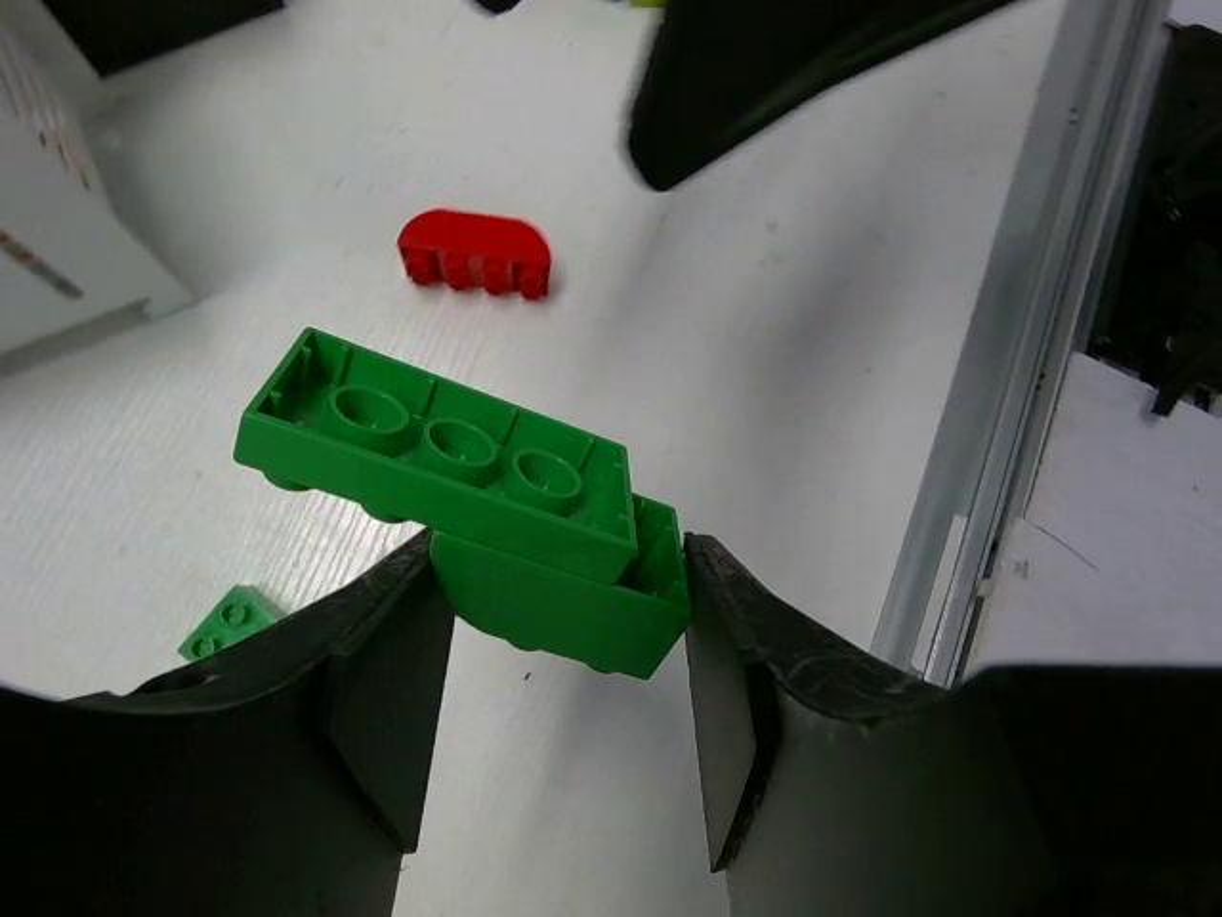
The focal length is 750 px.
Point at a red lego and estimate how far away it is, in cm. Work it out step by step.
Position in the image: (447, 247)
Edge pixels: (397, 242), (551, 263)
Size in the image = sqrt((551 - 397)**2 + (263 - 242)**2) = 155 px
Actual size ~ 6.3 cm
Distance from the camera = focal length * actual size / size in the image = 750 * 6.3 / 155 = 30.5 cm
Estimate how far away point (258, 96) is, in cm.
34.2
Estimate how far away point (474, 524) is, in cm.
12.2
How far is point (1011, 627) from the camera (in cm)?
33.1
